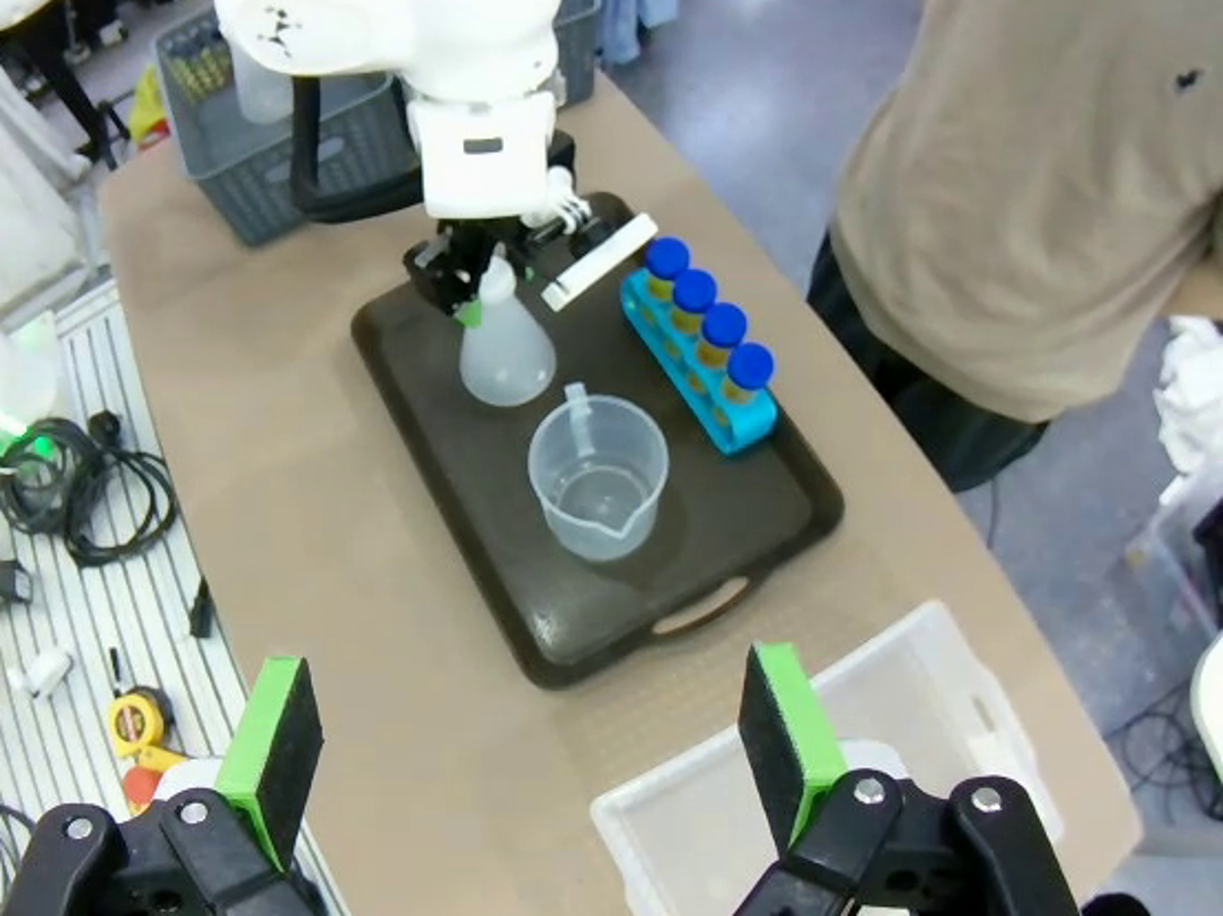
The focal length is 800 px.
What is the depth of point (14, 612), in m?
0.824
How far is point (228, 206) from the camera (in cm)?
74.4
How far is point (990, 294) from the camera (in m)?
0.587
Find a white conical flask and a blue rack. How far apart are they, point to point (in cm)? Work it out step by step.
White conical flask: at (508, 354), depth: about 63.9 cm
Blue rack: at (734, 427), depth: about 60.4 cm
Difference in the image plane: about 18.3 cm
Depth difference = 63.9 - 60.4 = 3.5 cm
Distance = sqrt(difference in the image plane^2 + depth difference^2) = sqrt(18.3^2 + 3.5^2) = 18.6 cm
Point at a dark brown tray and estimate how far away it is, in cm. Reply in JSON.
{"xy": [745, 513], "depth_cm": 63.2}
